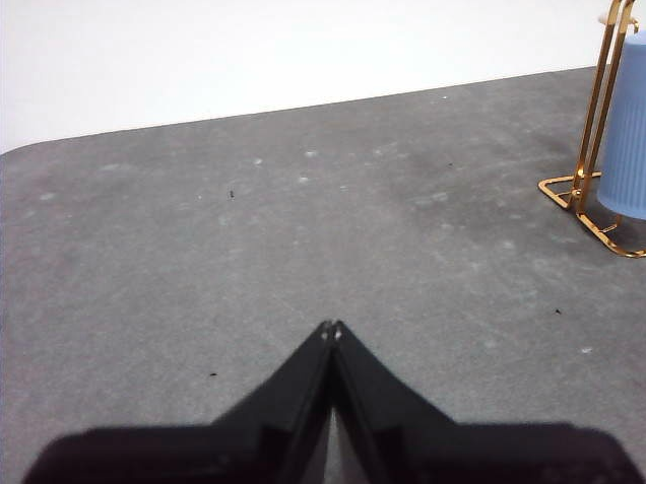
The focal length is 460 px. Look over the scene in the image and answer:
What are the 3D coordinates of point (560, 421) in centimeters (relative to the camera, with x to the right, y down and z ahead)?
(12.0, 9.1, 23.3)

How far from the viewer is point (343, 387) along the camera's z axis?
0.098m

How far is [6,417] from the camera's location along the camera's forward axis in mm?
273

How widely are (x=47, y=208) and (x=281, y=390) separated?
1.657ft

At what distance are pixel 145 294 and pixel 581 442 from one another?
0.346 meters

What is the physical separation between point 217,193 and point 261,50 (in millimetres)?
292

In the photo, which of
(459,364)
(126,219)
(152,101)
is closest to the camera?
(459,364)

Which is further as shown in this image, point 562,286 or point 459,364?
point 562,286

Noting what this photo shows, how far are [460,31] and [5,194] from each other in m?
0.654

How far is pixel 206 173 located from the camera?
541 mm

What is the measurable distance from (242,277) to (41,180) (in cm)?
36.4

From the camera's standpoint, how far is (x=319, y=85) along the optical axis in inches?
28.04

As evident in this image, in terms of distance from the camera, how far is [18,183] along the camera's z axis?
0.569 meters

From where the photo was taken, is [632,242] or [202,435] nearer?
[202,435]

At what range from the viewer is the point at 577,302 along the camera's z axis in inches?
11.87

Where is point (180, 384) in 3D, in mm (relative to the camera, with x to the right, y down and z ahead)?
(-86, 86, 281)

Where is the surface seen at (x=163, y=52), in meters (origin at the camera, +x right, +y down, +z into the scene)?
(-0.225, -0.268, 0.658)

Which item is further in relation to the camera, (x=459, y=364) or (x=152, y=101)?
(x=152, y=101)

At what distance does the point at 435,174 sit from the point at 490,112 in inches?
8.01

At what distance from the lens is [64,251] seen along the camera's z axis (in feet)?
1.388

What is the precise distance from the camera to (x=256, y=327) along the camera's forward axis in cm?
31.4

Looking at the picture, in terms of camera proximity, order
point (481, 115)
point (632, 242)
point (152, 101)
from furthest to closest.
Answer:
point (152, 101), point (481, 115), point (632, 242)

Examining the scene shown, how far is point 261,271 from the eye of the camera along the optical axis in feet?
1.206
